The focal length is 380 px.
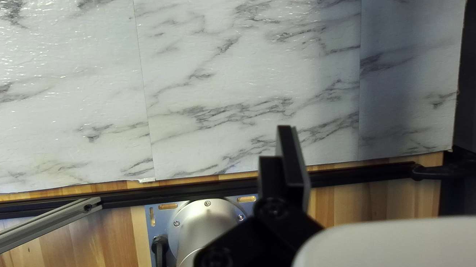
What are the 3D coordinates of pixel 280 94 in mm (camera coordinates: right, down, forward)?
(61, -56, 544)

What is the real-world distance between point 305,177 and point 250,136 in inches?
17.34

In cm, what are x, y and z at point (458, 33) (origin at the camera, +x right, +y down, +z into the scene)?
(31.9, -14.5, 54.9)

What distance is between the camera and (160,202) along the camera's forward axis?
22.04 inches

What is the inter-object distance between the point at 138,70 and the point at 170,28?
0.231 feet

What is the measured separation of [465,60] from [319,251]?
62.3 cm

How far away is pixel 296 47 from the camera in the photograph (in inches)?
20.83

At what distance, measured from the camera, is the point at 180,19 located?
502mm

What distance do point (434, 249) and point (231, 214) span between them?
474 mm

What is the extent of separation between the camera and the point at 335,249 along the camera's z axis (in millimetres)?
75

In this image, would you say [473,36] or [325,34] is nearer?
[325,34]

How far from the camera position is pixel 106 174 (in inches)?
21.46

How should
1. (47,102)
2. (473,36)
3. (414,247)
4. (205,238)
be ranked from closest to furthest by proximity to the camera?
(414,247)
(205,238)
(47,102)
(473,36)

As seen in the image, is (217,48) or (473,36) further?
(473,36)

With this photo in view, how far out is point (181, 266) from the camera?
1.490ft

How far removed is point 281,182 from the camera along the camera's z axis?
0.120 m

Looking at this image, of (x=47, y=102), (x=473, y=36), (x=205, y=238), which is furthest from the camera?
(x=473, y=36)

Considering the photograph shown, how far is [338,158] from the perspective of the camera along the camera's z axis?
57.9 cm

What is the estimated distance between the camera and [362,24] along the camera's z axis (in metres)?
0.531

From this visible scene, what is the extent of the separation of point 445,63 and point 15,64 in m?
0.596

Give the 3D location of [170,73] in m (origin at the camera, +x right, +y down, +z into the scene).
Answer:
(-0.092, -0.082, 0.519)

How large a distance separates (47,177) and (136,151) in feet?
0.417
